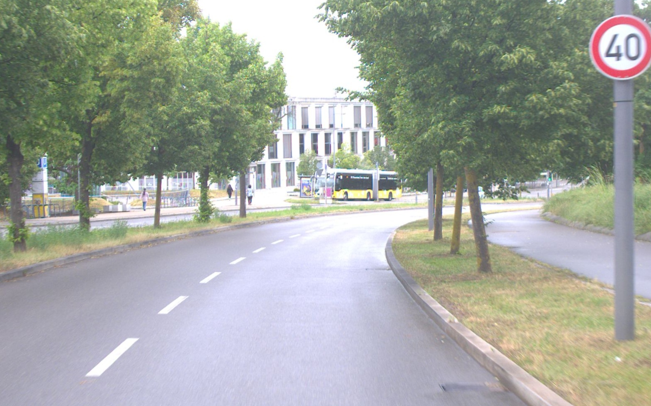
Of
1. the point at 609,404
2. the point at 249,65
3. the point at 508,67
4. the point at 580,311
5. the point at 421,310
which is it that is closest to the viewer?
the point at 609,404

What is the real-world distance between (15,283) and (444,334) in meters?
9.47

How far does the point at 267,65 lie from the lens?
188ft

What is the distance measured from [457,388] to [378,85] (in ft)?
86.3

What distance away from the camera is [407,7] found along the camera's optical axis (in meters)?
21.2

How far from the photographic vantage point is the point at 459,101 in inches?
876

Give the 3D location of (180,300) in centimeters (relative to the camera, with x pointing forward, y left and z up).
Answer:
(1981, 201, -134)

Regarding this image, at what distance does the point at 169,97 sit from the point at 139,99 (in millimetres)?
3663

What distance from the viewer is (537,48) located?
2126 centimetres

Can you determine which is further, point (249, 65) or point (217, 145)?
point (249, 65)

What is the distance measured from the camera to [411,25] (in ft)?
70.3

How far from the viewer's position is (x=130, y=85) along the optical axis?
3671 centimetres

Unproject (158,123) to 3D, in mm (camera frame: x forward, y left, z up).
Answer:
(40254, 4721, 2222)

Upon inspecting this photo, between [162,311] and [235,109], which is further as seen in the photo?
[235,109]

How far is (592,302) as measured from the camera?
60.2 ft

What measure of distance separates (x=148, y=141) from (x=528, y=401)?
2986 cm

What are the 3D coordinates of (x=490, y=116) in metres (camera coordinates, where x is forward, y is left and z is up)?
(22.19, -2.55, 1.34)

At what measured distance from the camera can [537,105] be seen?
21418 millimetres

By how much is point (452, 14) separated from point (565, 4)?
3.48 m

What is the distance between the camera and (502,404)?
10430 millimetres

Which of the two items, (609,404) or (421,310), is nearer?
(609,404)

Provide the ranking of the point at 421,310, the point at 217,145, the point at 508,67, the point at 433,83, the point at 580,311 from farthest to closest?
the point at 217,145
the point at 433,83
the point at 508,67
the point at 421,310
the point at 580,311

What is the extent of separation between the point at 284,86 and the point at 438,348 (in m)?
43.8
